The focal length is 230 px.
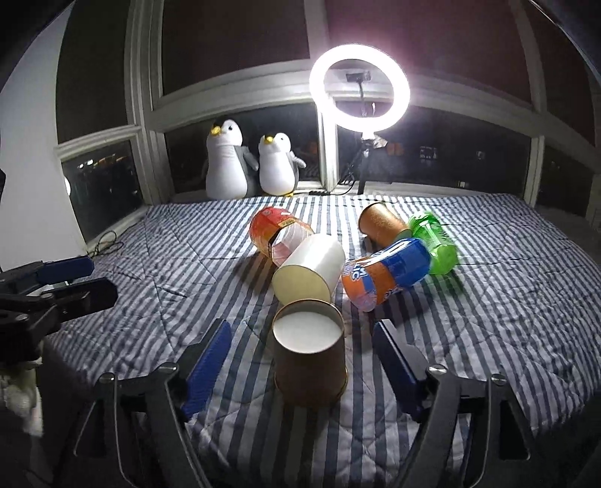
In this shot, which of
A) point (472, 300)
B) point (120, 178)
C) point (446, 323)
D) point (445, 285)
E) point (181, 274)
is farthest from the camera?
point (120, 178)

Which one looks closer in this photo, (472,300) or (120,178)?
(472,300)

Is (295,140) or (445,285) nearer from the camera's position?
(445,285)

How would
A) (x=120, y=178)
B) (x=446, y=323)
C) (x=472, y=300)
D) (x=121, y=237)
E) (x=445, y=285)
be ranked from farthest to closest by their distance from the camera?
(x=120, y=178) > (x=121, y=237) > (x=445, y=285) > (x=472, y=300) > (x=446, y=323)

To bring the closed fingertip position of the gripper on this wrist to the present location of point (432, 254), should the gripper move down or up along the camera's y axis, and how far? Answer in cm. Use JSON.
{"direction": "up", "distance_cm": 4.5}

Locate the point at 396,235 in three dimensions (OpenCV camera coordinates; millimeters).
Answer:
(155, -41, 359)

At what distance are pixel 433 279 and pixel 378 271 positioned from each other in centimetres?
13.4

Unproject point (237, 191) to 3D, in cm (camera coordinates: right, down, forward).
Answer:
(-21.2, -22.4, 71.4)

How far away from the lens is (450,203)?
0.569 metres

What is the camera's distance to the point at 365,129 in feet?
1.855

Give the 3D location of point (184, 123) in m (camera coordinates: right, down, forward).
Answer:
(-0.458, -0.531, 0.704)

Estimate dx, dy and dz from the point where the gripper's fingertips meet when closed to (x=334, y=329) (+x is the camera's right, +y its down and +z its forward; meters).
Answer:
(0.023, 0.014, 0.035)

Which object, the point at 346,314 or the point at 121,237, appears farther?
the point at 121,237

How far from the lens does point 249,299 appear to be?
0.320m

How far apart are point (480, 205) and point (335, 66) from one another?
1.972 ft

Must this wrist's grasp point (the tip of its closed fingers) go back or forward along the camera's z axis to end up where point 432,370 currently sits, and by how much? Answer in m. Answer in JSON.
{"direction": "back", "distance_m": 0.060}

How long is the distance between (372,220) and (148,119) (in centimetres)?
94.9

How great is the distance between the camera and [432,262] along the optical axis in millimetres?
315

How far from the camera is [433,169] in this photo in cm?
70.6

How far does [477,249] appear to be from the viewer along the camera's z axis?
0.373m

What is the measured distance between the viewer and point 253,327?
277 millimetres

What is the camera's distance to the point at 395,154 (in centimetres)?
70.8

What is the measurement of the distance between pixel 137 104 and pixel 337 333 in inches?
42.35

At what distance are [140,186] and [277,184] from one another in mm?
638

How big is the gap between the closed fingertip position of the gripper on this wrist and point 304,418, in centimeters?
12.0

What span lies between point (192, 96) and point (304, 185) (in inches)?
21.57

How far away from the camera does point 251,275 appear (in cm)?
37.1
